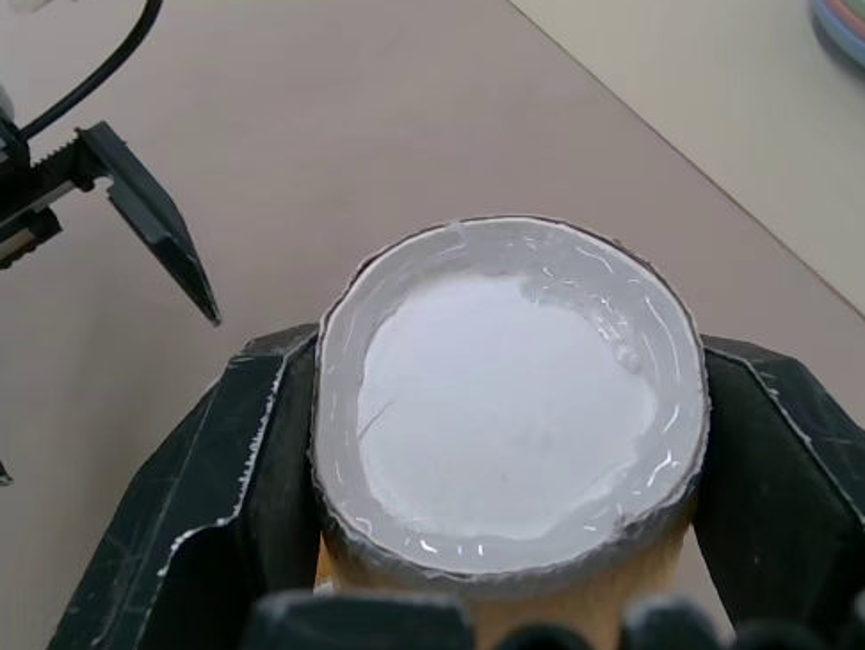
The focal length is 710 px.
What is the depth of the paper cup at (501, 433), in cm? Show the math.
Physical size ≈ 4.4 cm
Opposite edges: (314, 431), (705, 437)
Size in pixels = sqrt((705 - 314)^2 + (437 - 431)^2) = 391 px
Depth = focal length * physical size / size in pixels = 710 * 4.4 / 391 = 8.0 cm
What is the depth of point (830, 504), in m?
0.061
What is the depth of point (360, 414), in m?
0.084
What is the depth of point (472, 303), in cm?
9.5
